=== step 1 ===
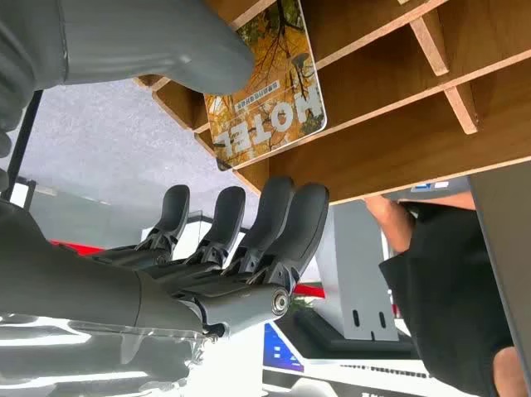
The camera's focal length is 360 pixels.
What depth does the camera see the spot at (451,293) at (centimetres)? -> approx. 68.1 cm
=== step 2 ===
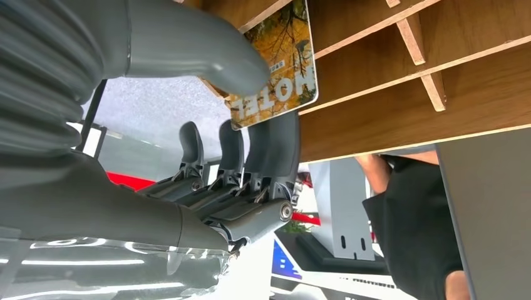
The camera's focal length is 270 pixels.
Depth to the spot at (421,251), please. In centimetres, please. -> approx. 63.7 cm
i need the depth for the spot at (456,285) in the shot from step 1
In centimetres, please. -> approx. 67.8 cm
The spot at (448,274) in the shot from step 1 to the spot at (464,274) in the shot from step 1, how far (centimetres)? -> approx. 2.9 cm
